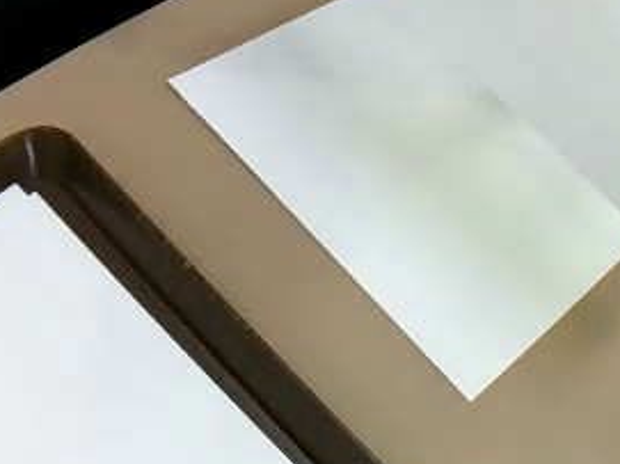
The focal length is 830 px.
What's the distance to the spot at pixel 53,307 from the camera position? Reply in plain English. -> Depth: 455 mm.
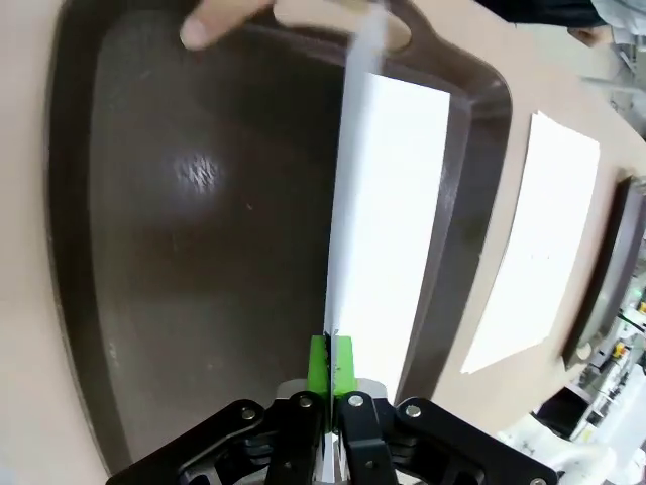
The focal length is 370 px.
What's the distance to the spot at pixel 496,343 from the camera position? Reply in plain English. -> Depth: 405 mm.
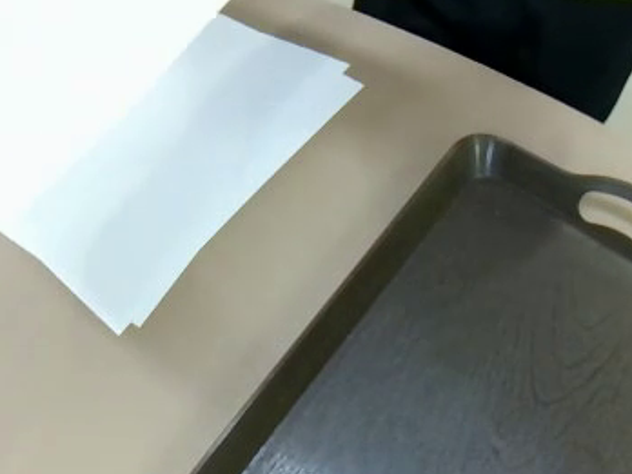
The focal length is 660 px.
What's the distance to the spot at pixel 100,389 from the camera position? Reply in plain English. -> Depth: 462 mm.
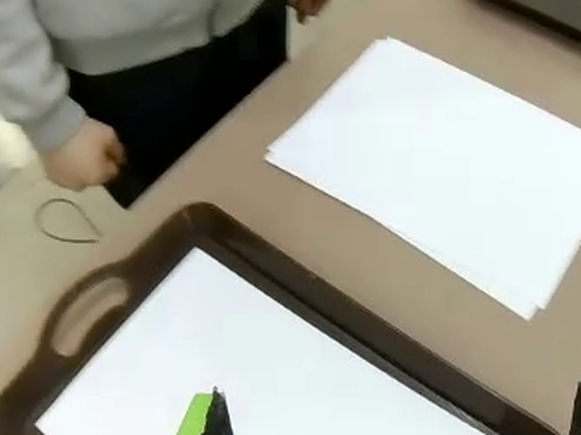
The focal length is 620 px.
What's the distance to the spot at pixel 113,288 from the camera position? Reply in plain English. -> Depth: 527 mm.
